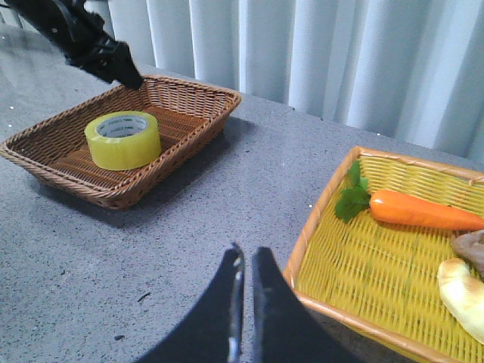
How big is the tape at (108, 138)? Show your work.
True span ~ 10.5 cm
Edge pixels: (88, 146), (158, 134)
Span in the image = sqrt((158 - 88)**2 + (146 - 134)**2) = 71 px
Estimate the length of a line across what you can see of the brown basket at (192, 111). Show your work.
True span ~ 34.3 cm
Edge pixels: (44, 183), (238, 93)
Span in the image = sqrt((238 - 44)**2 + (183 - 93)**2) = 214 px
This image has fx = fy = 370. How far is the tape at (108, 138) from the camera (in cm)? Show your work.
Distance from the camera = focal length * true span / span in the image = 370 * 10.5 / 71 = 54.7 cm
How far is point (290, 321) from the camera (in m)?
0.074
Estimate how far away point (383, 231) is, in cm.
47.3
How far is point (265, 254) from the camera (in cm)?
10.9
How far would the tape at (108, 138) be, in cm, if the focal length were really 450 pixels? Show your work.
Distance from the camera = focal length * true span / span in the image = 450 * 10.5 / 71 = 66.5 cm
